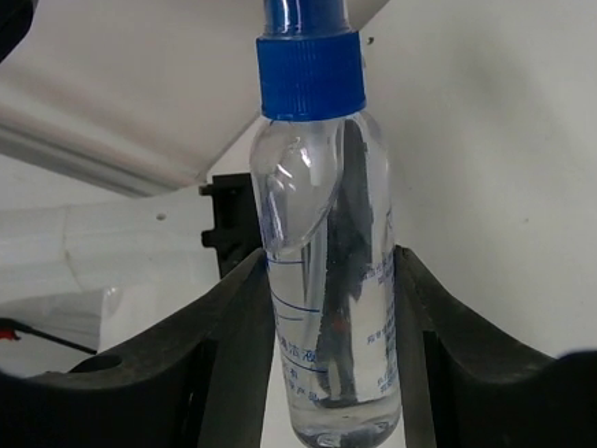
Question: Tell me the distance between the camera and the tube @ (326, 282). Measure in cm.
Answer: 12.1

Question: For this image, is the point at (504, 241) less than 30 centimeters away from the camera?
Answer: no

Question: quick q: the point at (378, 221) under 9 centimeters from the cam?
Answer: no

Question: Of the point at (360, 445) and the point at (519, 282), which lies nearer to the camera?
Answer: point at (360, 445)

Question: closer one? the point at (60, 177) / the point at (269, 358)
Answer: point at (269, 358)

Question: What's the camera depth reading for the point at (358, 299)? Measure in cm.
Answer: 12.3

